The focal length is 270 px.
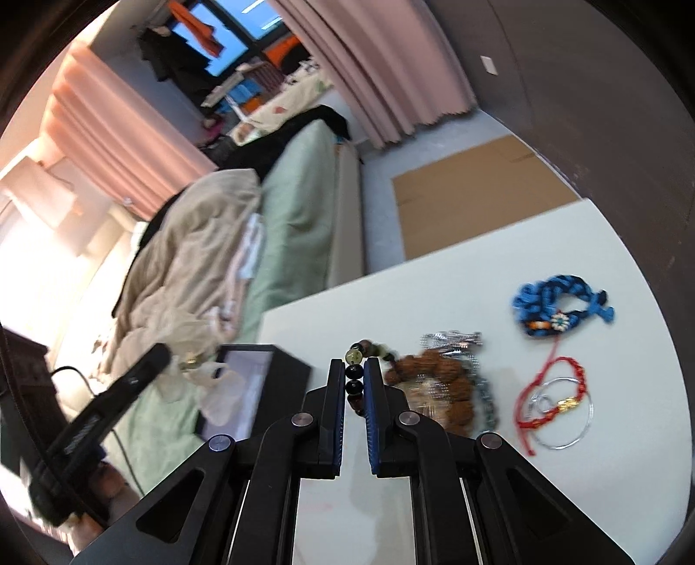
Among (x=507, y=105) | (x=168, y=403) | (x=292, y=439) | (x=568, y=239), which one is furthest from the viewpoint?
(x=507, y=105)

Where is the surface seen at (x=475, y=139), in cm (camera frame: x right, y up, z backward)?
(62.7, 80.7, -107.0)

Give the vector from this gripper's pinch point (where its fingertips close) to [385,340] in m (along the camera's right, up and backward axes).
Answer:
(0.031, -0.002, -0.120)

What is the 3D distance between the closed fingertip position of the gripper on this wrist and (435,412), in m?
0.085

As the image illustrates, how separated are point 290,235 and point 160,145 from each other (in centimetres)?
171.0

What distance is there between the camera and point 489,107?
3.360 ft

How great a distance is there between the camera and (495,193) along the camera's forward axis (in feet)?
2.744

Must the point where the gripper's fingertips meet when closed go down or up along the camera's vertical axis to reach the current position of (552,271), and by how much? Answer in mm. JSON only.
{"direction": "up", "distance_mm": 61}

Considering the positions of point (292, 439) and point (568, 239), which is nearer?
point (292, 439)

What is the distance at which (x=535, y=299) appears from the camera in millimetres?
168

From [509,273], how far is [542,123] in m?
0.925

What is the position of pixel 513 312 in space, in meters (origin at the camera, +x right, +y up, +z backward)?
(0.133, -0.010, -0.191)

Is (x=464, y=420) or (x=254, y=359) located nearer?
(x=464, y=420)

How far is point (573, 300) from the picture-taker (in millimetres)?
160

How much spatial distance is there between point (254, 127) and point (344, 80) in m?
0.660

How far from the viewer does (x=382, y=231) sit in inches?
41.99

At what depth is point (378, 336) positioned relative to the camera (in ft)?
0.839

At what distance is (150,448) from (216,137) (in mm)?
2382

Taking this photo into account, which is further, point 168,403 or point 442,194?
point 442,194

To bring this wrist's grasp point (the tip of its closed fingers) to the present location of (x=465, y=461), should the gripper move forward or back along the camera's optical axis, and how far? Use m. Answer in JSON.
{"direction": "back", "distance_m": 0.072}

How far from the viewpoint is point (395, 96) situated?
3.775ft

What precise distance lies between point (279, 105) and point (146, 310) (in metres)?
1.392

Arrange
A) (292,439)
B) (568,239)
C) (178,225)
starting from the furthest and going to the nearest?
1. (178,225)
2. (568,239)
3. (292,439)

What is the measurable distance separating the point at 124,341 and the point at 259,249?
22.92 inches

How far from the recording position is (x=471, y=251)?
24.4 centimetres

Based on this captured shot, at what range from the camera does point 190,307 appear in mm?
436

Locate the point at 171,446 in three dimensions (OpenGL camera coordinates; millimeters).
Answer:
(-327, -266, -351)
